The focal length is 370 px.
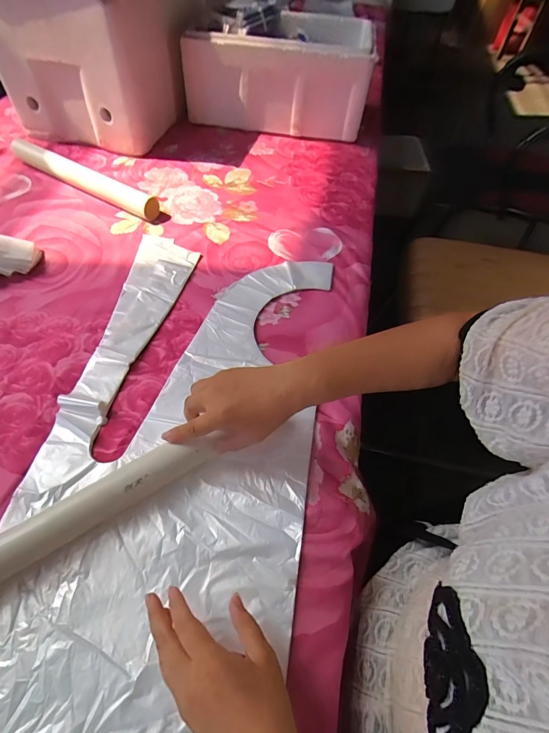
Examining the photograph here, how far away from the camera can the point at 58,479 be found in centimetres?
37.2

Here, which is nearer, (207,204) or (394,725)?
(394,725)

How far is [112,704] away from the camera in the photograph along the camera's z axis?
0.843ft

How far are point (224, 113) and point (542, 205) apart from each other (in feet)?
3.03

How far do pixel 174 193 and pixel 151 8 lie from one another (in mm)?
291

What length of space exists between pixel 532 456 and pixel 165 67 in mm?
929

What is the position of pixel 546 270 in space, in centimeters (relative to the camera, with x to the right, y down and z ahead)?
(63.4, -20.9, 93.6)

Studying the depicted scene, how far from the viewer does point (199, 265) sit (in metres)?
0.62

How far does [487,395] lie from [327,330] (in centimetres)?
26.2

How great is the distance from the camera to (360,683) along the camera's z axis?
1.047 feet

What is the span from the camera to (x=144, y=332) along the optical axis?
0.52 metres

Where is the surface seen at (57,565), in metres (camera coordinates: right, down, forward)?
(-0.211, 0.195, 0.320)

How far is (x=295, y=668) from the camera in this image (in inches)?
11.30

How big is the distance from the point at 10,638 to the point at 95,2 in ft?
2.87

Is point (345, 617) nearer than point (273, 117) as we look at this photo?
Yes

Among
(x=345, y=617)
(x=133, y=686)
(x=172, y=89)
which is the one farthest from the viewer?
(x=172, y=89)

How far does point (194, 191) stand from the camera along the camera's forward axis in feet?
2.44

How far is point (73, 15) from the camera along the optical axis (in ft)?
2.12

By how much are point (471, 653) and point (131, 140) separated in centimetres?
94.0

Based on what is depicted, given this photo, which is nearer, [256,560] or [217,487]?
[256,560]

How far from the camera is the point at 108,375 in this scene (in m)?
0.46

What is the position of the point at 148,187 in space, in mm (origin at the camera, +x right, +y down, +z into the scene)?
(-244, -327, 739)

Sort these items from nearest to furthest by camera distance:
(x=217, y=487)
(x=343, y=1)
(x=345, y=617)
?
(x=345, y=617) < (x=217, y=487) < (x=343, y=1)
